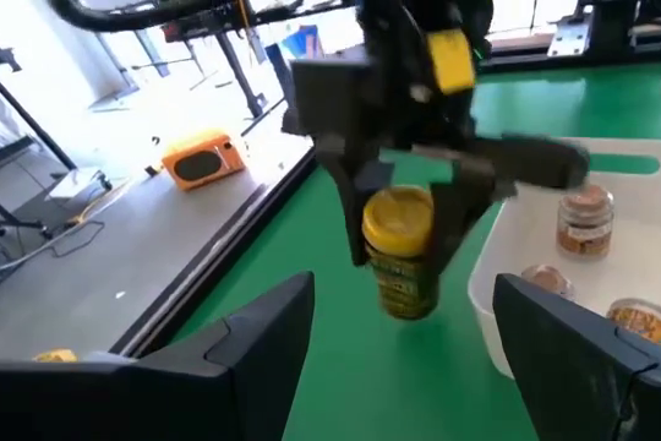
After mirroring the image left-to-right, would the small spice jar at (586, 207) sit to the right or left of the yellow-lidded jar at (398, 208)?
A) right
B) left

B

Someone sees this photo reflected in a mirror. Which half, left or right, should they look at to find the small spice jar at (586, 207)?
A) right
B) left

B

